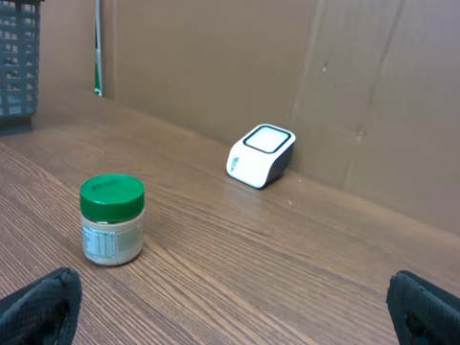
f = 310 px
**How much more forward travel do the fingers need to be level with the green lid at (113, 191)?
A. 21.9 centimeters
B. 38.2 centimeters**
A

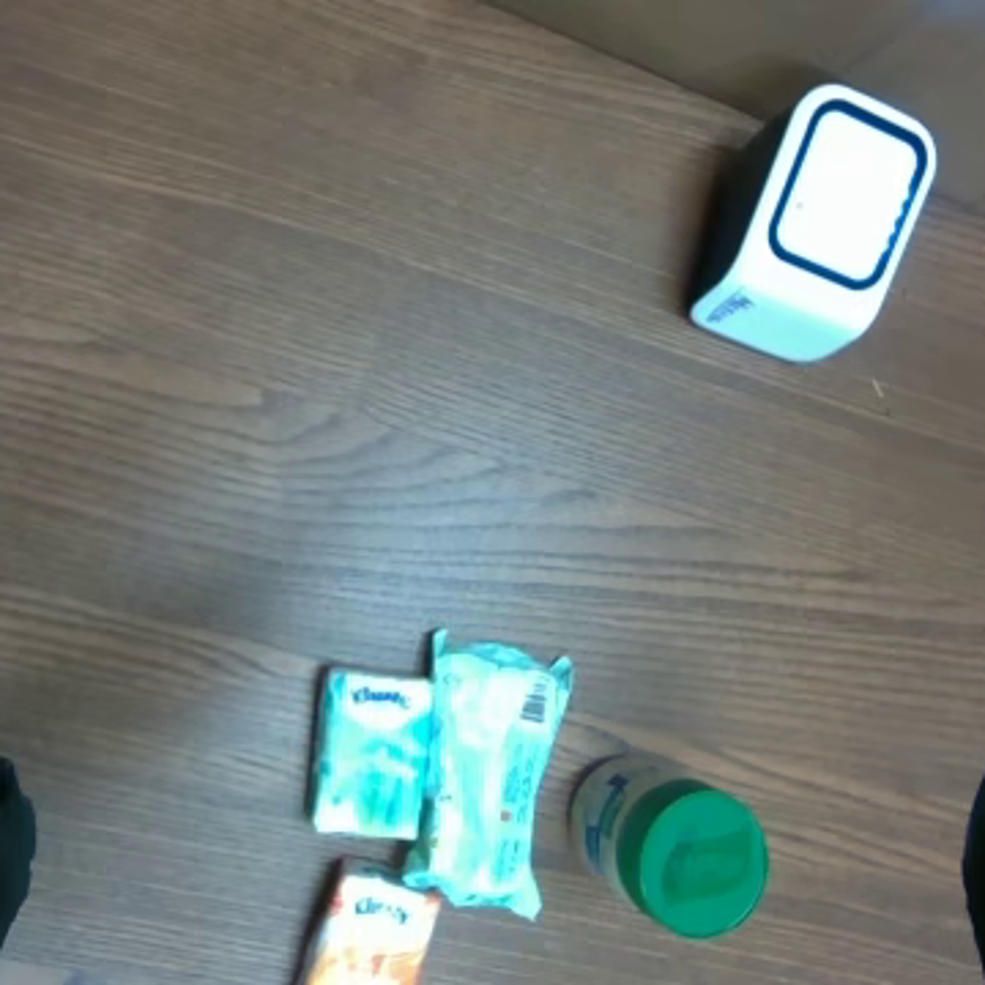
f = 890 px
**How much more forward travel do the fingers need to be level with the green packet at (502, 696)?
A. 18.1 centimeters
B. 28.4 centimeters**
B

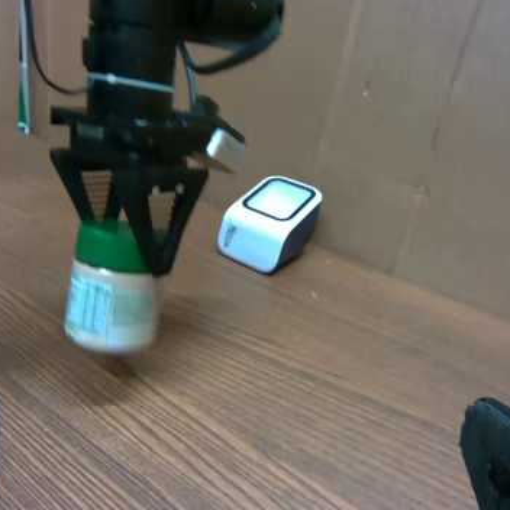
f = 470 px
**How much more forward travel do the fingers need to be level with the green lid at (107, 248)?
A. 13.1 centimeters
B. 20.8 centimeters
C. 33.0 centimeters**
B

